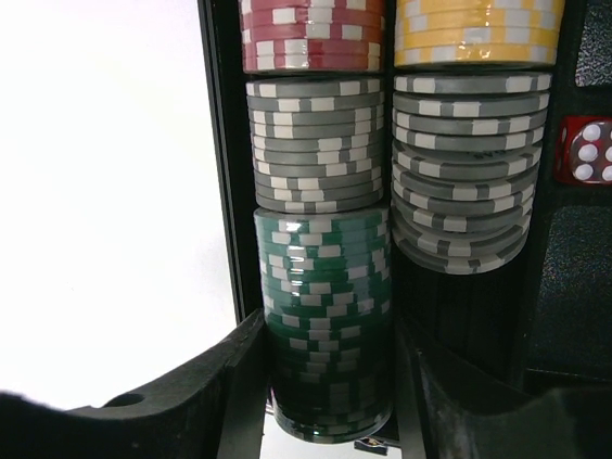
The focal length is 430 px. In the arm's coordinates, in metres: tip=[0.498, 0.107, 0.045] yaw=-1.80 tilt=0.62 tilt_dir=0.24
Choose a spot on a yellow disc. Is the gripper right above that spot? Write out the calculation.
Yellow disc: at (491, 53)
Spot straight below the gripper: (332, 318)
Offset right in the image ≈ 0.045 m
Offset up in the image ≈ 0.079 m
Image right, in the arm's axes = (cos(yaw), sin(yaw)) = (cos(-1.80), sin(-1.80)) = (-0.227, -0.974)
Image up, in the arm's axes = (-sin(yaw), cos(yaw)) = (0.974, -0.227)
Move = offset right × image right + offset up × image up = 0.045 × (-0.227, -0.974) + 0.079 × (0.974, -0.227) = (0.067, -0.062) m
Target = tip + move = (0.498, 0.107) + (0.067, -0.062) = (0.565, 0.045) m
Distance to move = √(0.067² + (-0.062)²) = 0.091 m
Lined up (within 0.02 m)? 0.091 ≥ 0.02, so no
